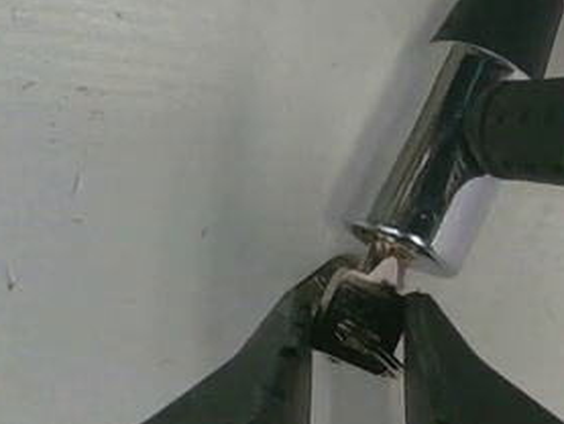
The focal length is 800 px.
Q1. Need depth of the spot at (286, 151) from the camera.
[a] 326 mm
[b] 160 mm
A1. b

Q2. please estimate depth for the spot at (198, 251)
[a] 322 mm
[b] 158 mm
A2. b

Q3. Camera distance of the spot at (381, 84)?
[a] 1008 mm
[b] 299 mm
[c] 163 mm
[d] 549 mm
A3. c

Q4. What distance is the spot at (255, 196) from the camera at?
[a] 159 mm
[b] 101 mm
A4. a

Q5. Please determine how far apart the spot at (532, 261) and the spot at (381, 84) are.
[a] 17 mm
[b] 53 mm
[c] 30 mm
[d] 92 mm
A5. b

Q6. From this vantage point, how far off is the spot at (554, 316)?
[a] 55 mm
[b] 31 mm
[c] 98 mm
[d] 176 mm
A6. d

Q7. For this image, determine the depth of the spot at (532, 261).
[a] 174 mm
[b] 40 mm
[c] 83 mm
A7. a

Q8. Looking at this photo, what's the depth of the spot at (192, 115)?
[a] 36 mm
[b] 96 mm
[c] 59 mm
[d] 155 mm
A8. d

